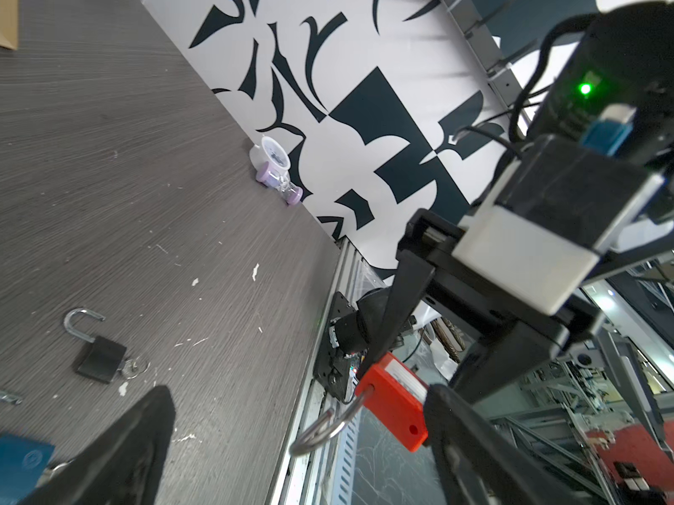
Q1. In the photo, does the small black padlock at (102, 362) sit to the right or to the left of the fingertips?
A1. left

Q2. Which way — right or left — should the gripper move to line up with the blue padlock at (9, 472)?
A2. left

Q3. In image coordinates, is the red lock at (397, 397) located right or left of the blue padlock at (9, 472)?
A3. right

